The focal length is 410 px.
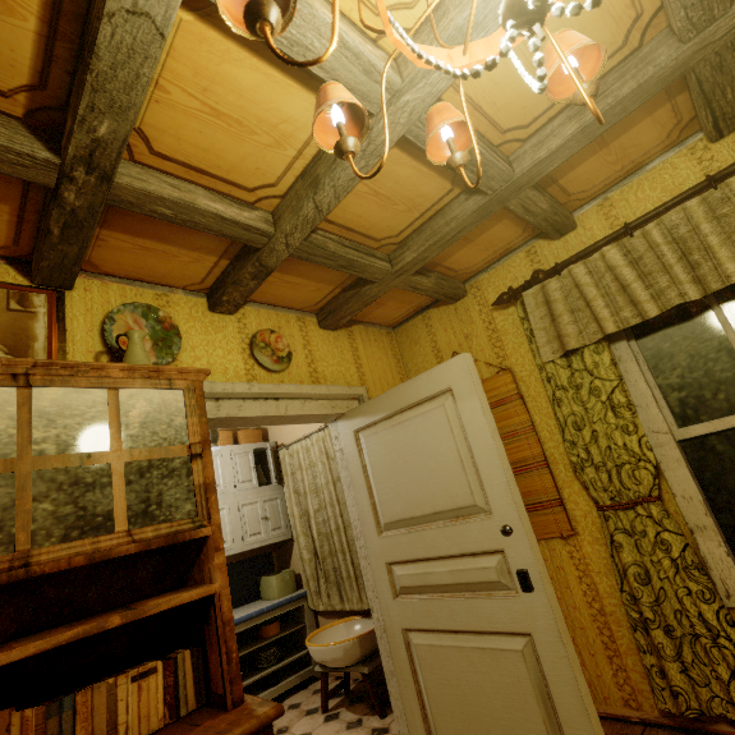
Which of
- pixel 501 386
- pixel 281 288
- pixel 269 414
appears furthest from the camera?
pixel 501 386

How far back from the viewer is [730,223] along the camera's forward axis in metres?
2.01

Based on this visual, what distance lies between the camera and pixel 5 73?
1208 millimetres

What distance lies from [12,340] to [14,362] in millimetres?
569

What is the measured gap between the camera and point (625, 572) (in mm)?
2261

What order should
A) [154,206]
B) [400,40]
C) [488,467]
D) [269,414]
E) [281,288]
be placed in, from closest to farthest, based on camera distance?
[400,40] < [154,206] < [488,467] < [269,414] < [281,288]

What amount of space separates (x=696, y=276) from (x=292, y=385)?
2259mm

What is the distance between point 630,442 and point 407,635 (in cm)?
169

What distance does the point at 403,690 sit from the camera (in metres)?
2.36

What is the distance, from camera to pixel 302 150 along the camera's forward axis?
5.66ft

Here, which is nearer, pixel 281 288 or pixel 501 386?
pixel 281 288

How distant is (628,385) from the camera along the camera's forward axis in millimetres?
2390

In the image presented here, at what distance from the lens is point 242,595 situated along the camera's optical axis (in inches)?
174

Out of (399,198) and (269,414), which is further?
(269,414)

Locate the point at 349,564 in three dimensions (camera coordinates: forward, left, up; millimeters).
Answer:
(3794, 171, -1847)

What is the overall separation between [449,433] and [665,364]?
1.32m

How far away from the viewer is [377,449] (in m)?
2.61

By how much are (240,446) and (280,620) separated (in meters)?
1.97

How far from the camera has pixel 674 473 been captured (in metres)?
2.22

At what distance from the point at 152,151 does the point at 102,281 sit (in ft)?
2.84

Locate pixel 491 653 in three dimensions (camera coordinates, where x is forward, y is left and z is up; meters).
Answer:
(2.00, -0.61, -1.41)

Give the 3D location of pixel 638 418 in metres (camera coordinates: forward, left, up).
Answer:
(2.29, -1.50, -0.29)

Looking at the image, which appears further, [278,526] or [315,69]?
[278,526]
